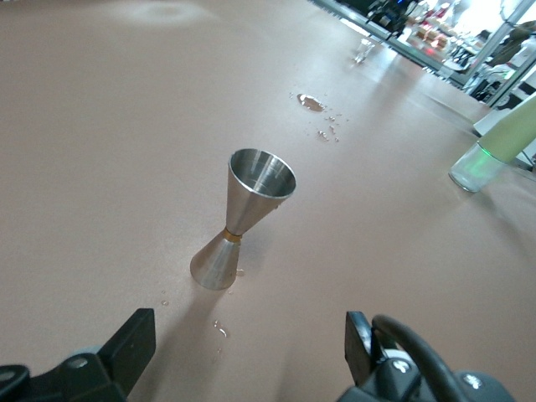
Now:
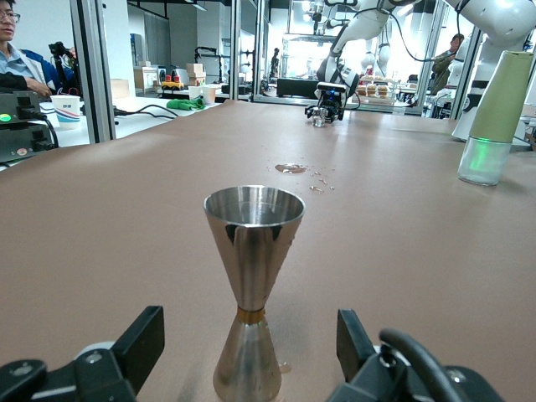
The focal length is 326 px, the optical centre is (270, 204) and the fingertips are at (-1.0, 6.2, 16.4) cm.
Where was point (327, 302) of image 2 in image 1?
[287, 239]
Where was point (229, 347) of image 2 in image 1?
[209, 249]
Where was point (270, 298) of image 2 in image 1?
[248, 230]
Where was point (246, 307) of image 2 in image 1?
[230, 229]
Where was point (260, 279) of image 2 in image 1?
[247, 221]
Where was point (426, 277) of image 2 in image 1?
[368, 249]
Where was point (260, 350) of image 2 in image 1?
[229, 259]
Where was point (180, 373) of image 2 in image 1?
[168, 249]
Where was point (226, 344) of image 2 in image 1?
[207, 245]
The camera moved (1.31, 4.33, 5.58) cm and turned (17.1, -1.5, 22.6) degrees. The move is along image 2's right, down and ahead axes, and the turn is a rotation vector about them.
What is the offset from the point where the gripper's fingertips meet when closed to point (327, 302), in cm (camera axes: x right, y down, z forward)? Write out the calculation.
In image 1: (287, 239)
Lens distortion: small
With the camera's turn undone = (287, 239) rotated by (-17.1, 1.5, -22.6) degrees = (330, 329)
Shift in y = 329 − 302 = 27 px
Pixels from centre = 329 − 204 = 125 px
Depth = (focal length × move down − pixels from centre × move ahead) ÷ shift = (326 × 4.33 − 125 × 5.58) ÷ 27 = (1411.58 − 697.5) ÷ 27 = 714.08 ÷ 27 = 26.4 cm
Right of the camera = (x − centre x) × depth ÷ focal length = (327 − 270) × 26.4 ÷ 326 = 4.6 cm
Down from the camera = (y − centre y) × depth ÷ focal length = (302 − 204) × 26.4 ÷ 326 = 7.9 cm
Offset = (right, down, depth) − fingertips = (4.6, 7.9, 26.4) − (-1.0, 6.2, 16.4) = (5.6, 1.7, 10.0) cm
Would closing now pinch that exact spot? no
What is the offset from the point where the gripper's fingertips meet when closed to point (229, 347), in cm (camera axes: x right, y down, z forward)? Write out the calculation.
In image 1: (209, 249)
Lens distortion: small
With the camera's turn undone = (209, 249) rotated by (-17.1, 1.5, -22.6) degrees = (256, 374)
Shift in x = 256 − 229 = 27 px
Pixels from centre = 256 − 270 = -14 px
Depth = (focal length × move right − pixels from centre × move ahead) ÷ shift = (326 × 1.31 − (-14) × 5.58) ÷ 27 = (427.06 − (-78.12)) ÷ 27 = 505.18 ÷ 27 = 18.7 cm
Right of the camera = (x − centre x) × depth ÷ focal length = (229 − 270) × 18.7 ÷ 326 = -2.4 cm
Down from the camera = (y − centre y) × depth ÷ focal length = (347 − 204) × 18.7 ÷ 326 = 8.2 cm
Offset = (right, down, depth) − fingertips = (-2.4, 8.2, 18.7) − (-1.0, 6.2, 16.4) = (-1.4, 2.0, 2.3) cm
Would closing now pinch that exact spot? no
